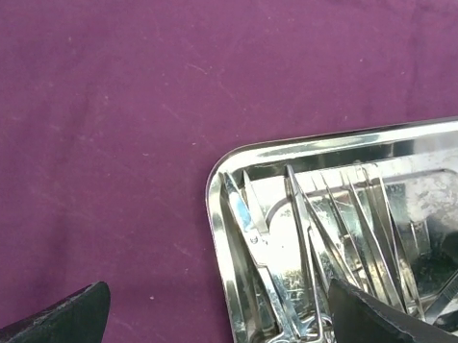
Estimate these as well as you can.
how far r the fingers from the cloth at <85, 110>
[A] 14.8 cm
[B] 25.3 cm
A
Give the distance from the end effector fingertips to the tray at <448, 175>.
[A] 13.4 cm
[B] 22.2 cm
[C] 61.6 cm
[D] 37.0 cm
B
